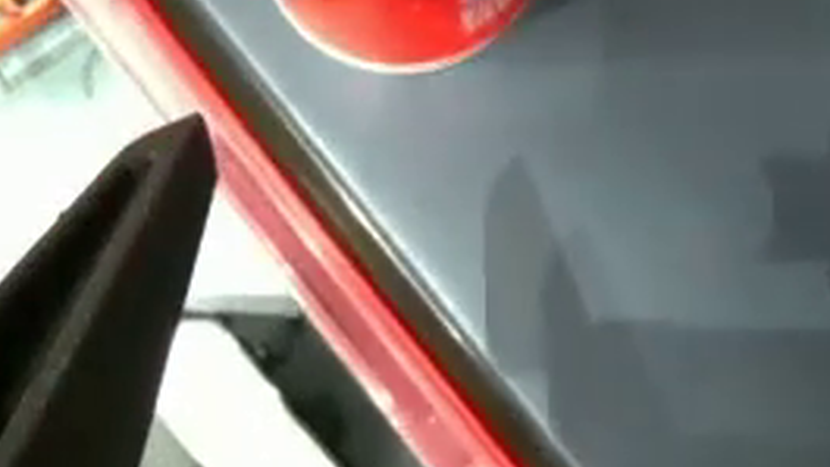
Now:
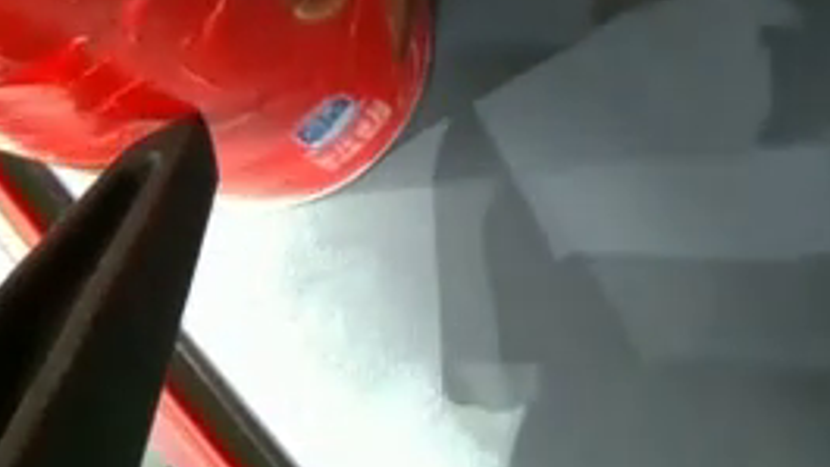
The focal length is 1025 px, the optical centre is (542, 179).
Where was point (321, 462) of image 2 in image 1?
[428, 280]
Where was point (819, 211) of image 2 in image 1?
out of view
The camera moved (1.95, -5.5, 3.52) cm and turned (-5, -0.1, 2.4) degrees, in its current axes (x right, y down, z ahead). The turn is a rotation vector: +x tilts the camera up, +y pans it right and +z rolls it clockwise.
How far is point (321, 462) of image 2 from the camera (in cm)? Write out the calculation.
Same point in image 1: (428, 280)
Lens distortion: small
Without the rotation = (428, 280) rotated by (5, 0.1, -2.4) degrees = (433, 195)
Disparity in y = 195 − 462 = -267 px
Pixels from centre = 195 − 179 = 16 px
Depth = (focal length × move down − pixels from centre × move ahead) ÷ disparity = (1025 × (-5.5) − 16 × 3.52) ÷ (-267) = (-5637.5 − 56.32) ÷ (-267) = -5693.82 ÷ (-267) = 21.3 cm
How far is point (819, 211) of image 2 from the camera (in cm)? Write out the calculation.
Same point in image 1: out of view, so can't triangulate
Estimated depth ≈ 22.1 cm
